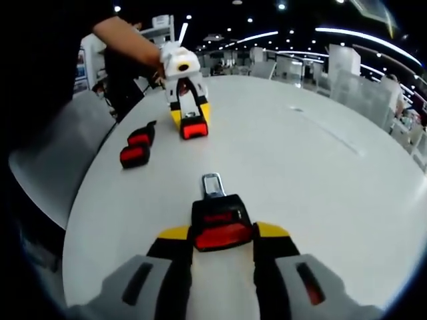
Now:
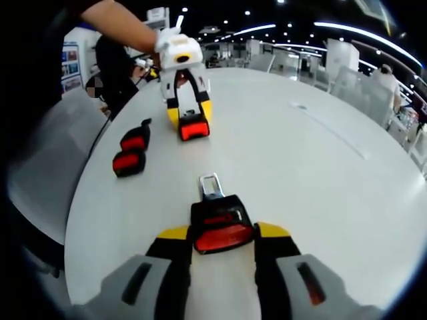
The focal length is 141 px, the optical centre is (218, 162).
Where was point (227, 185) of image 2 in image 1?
[221, 175]
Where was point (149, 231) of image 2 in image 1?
[148, 213]
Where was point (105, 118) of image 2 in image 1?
[113, 120]
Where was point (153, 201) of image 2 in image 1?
[154, 188]
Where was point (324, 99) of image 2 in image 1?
[324, 103]
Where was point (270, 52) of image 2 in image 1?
[274, 59]
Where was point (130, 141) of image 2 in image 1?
[136, 137]
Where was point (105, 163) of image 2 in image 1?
[111, 159]
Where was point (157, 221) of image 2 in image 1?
[156, 204]
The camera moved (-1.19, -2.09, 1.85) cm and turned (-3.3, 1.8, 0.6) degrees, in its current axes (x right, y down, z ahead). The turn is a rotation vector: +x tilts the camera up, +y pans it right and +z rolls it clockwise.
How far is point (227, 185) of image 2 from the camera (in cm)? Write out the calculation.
Same point in image 1: (221, 175)
Lens distortion: small
Corrected for the turn = (221, 175) rotated by (3.3, -1.8, -0.6) degrees = (217, 167)
Disparity in y = 167 - 185 = -18 px
Pixels from centre = 167 - 162 = 5 px
Depth = (focal length * move down - pixels from centre * move ahead) / disparity = (141 * (-2.09) - 5 * 1.85) / (-18) = (-294.69 - 9.25) / (-18) = -303.94 / (-18) = 16.9 cm
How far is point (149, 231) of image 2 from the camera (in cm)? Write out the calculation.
Same point in image 1: (148, 213)
Lens distortion: too large to triangulate
Depth by eye: about 12.3 cm
